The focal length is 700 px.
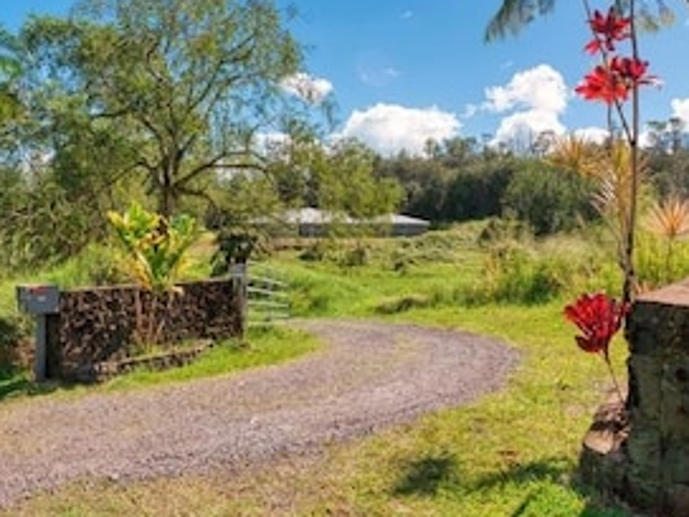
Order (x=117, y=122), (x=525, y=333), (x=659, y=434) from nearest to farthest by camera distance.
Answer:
(x=659, y=434) < (x=525, y=333) < (x=117, y=122)

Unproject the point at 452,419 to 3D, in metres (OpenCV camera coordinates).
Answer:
(0.89, 1.39, 6.41)

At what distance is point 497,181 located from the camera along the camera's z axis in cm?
5416

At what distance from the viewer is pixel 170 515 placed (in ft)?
14.4

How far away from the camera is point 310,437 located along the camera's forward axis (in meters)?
5.90

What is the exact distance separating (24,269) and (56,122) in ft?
10.9

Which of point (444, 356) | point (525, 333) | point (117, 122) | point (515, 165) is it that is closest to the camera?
point (444, 356)

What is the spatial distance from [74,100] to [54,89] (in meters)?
0.67

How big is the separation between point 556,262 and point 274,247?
652 centimetres

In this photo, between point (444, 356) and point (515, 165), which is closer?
point (444, 356)

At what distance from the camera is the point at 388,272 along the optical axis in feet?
85.2

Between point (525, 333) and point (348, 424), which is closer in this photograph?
point (348, 424)

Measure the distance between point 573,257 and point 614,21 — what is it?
9164mm

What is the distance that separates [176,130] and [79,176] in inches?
93.4

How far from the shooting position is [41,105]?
14.7 meters

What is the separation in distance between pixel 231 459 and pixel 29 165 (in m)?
12.5

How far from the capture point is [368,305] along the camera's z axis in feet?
53.7

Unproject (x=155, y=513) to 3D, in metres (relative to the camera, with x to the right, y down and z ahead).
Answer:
(-1.22, 1.61, 4.41)

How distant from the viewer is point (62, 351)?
8096 mm

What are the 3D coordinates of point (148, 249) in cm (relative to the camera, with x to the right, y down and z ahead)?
(-268, -13, 916)

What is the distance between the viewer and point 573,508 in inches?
178

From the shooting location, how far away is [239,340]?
32.6 ft
